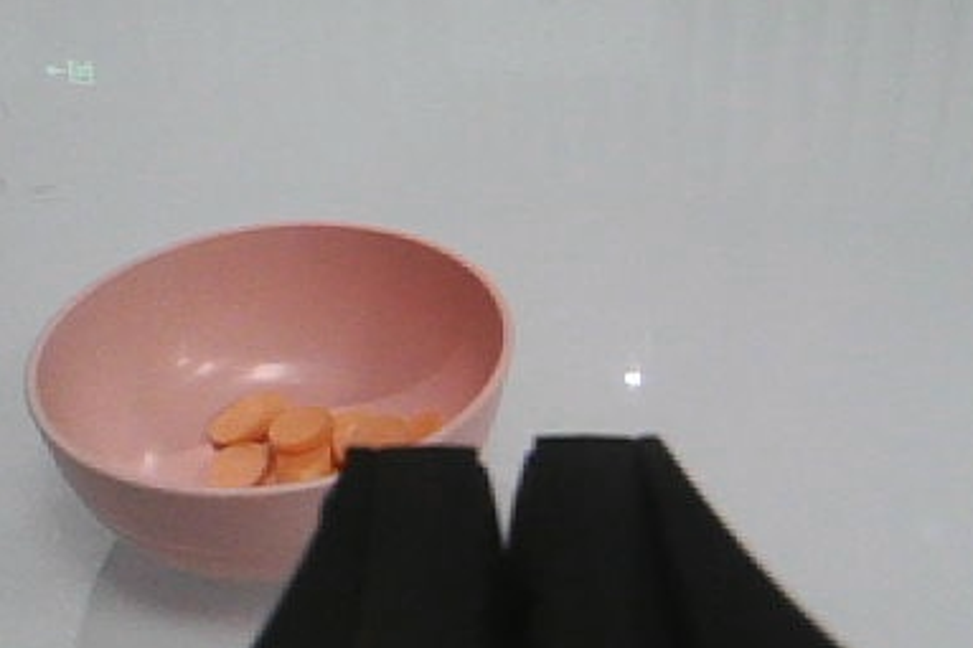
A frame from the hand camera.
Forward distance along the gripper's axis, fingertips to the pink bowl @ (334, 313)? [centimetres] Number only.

28.3

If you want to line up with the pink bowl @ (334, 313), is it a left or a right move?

left

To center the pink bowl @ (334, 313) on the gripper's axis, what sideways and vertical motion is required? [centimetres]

5.3 to the left and 11.5 down

